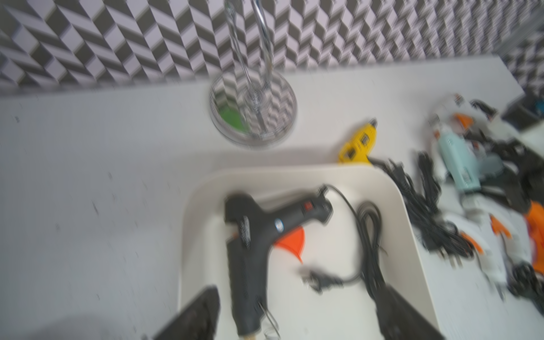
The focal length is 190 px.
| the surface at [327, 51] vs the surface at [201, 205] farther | the surface at [327, 51] |
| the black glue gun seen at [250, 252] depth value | 23 cm |
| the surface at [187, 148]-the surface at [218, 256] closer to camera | the surface at [218, 256] |
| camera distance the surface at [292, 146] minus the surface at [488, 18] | -11 cm |
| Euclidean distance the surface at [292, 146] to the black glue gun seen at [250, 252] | 18 cm |
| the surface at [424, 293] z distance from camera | 22 cm |
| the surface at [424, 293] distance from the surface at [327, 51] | 42 cm |
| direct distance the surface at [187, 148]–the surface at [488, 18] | 72 cm |
